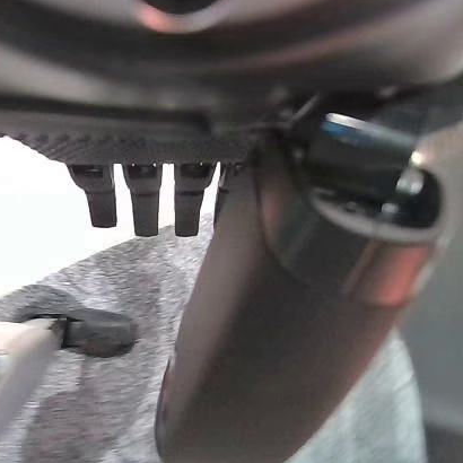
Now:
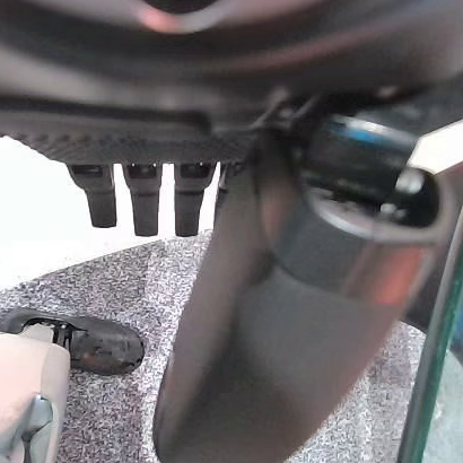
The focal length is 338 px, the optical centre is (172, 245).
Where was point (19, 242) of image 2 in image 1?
[19, 249]
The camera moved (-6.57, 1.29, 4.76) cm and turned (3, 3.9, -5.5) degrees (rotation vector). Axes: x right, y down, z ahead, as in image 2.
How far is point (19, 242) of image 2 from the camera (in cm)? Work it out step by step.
Match in image 1: (19, 249)
Lens distortion: small
With the camera's turn undone = (19, 249) rotated by (-3, -3.9, 5.5) degrees = (-10, 251)
Disparity in x = -10 - 19 = -29 px
Pixels from centre = -10 - 172 = -182 px
Depth = (focal length * move right - pixels from centre * move ahead) / disparity = (338 * (-6.57) - (-182) * 4.76) / (-29) = (-2220.66 - (-866.32)) / (-29) = -1354.34 / (-29) = 46.7 cm
